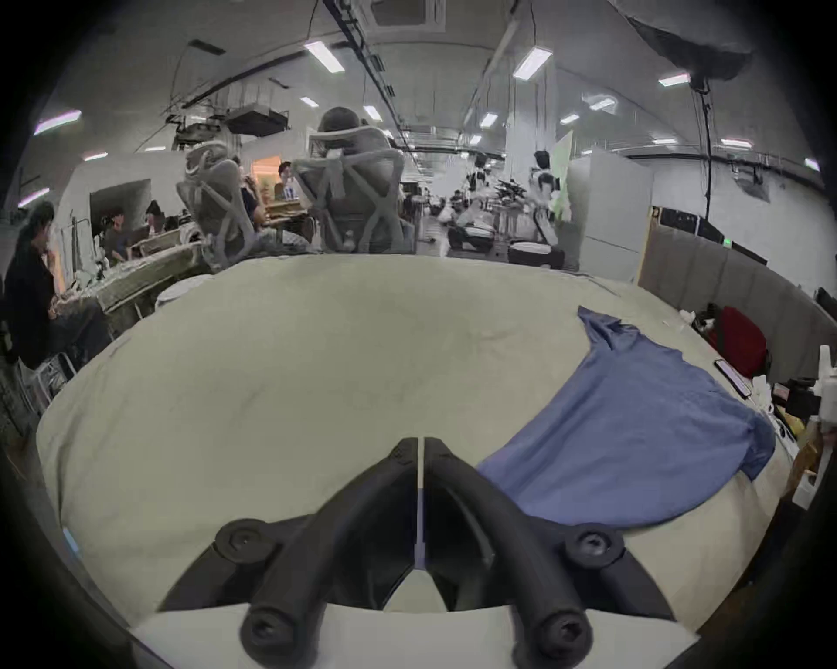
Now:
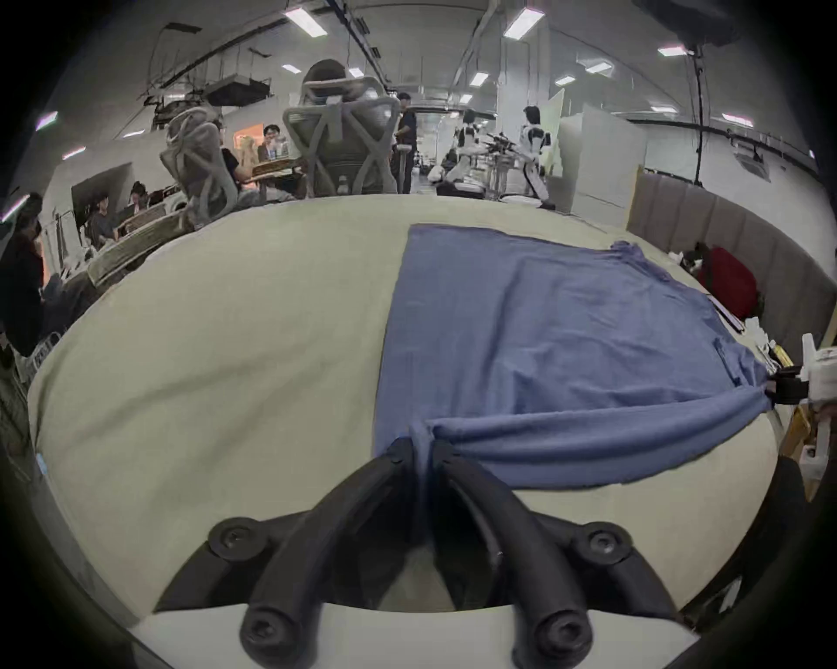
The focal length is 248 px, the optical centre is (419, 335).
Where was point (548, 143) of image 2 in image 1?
[558, 188]
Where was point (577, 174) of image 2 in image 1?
[586, 218]
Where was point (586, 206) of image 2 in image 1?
[597, 251]
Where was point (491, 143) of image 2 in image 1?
[501, 188]
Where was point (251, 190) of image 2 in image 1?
[267, 232]
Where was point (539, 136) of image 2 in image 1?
[549, 182]
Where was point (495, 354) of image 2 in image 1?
hidden
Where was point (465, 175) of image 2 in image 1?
[476, 218]
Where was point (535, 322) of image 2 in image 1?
[552, 471]
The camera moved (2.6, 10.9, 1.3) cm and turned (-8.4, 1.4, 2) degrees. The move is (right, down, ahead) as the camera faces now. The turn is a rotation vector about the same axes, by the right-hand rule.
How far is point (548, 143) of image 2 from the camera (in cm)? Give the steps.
In image 1: (558, 188)
Lens distortion: too large to triangulate
Depth by eye ≈ 205.6 cm
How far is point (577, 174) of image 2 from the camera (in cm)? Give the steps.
In image 1: (586, 218)
Lens distortion: too large to triangulate
Depth by eye ≈ 219.7 cm
